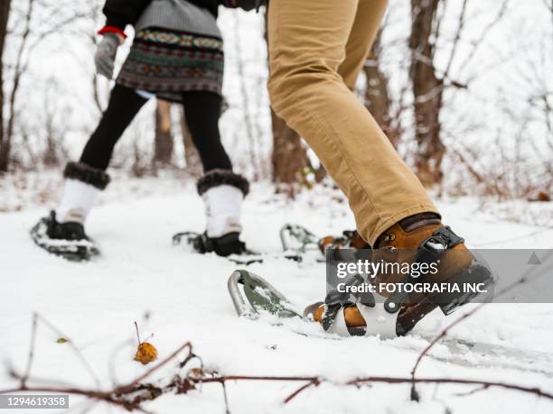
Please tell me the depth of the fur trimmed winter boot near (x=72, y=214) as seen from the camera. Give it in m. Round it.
About 1.63 m.
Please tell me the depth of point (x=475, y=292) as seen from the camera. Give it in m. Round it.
About 0.95 m.
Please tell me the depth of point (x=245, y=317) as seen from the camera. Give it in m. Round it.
About 1.06 m.
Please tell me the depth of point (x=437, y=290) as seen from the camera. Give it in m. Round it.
About 0.97 m.
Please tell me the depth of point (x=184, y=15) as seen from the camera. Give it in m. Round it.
About 1.62 m.
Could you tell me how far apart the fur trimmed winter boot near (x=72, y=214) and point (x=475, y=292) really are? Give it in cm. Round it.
About 122 cm.
